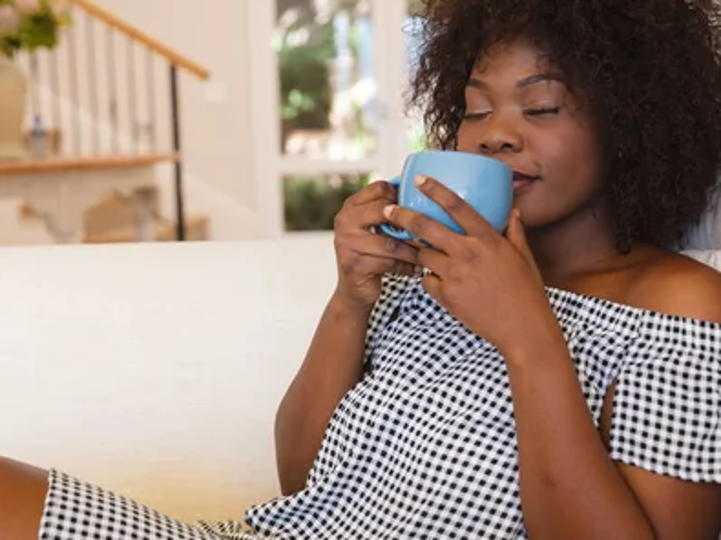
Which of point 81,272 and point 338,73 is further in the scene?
point 338,73

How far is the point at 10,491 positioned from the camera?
99 centimetres

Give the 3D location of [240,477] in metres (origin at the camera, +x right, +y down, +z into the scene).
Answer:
(-0.17, 0.29, 1.54)

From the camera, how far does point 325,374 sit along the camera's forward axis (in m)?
1.25

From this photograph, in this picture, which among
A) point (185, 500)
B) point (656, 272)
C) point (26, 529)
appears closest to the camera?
point (26, 529)

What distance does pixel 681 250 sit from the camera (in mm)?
1314

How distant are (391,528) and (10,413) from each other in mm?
703

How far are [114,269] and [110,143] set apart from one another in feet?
18.0

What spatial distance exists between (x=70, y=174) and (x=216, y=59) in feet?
7.56

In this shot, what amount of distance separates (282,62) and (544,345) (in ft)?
18.8

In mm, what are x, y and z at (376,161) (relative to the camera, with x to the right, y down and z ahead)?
(96, -635, 6570)

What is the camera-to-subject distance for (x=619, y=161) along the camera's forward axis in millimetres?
1222

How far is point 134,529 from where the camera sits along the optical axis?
100 centimetres

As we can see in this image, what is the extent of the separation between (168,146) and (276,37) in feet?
3.21

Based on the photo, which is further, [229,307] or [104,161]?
[104,161]

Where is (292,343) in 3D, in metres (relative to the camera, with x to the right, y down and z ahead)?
(-0.09, 0.10, 1.57)

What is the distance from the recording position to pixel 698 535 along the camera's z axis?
39.8 inches

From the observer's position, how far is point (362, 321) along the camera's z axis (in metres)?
1.25

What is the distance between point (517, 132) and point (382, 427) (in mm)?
337

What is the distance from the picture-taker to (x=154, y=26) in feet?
22.0

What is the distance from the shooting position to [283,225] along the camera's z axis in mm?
6658

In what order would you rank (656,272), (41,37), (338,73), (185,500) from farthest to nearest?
(338,73), (41,37), (185,500), (656,272)

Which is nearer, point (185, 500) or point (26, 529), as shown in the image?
point (26, 529)
